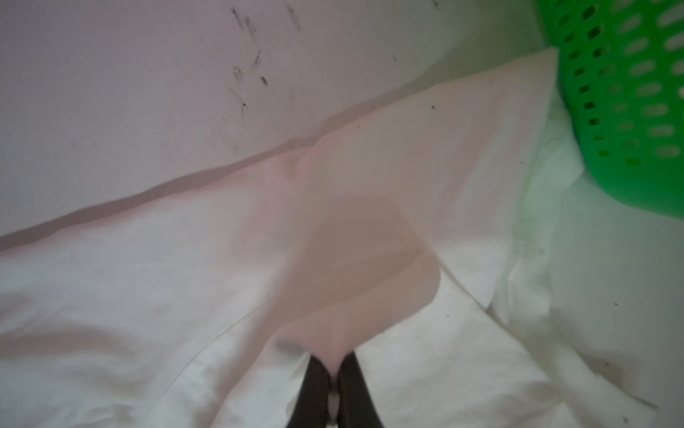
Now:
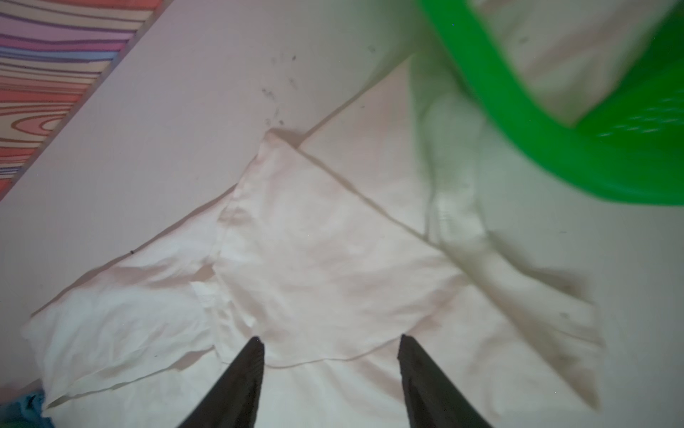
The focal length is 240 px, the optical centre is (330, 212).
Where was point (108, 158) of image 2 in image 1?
out of view
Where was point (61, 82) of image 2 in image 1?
out of view
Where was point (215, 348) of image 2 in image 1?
out of view
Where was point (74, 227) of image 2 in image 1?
out of view
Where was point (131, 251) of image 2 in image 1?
out of view
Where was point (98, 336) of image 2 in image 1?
out of view
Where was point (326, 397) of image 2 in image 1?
out of view
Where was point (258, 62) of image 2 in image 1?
out of view
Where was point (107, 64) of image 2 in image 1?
out of view
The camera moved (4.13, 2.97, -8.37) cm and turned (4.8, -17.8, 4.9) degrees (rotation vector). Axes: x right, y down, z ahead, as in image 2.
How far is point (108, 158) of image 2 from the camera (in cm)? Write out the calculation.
Same point in image 1: out of view, so can't triangulate
Depth ≈ 31.3 cm
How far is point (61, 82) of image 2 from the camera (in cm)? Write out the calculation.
Same point in image 1: out of view, so can't triangulate
Depth ≈ 32.9 cm
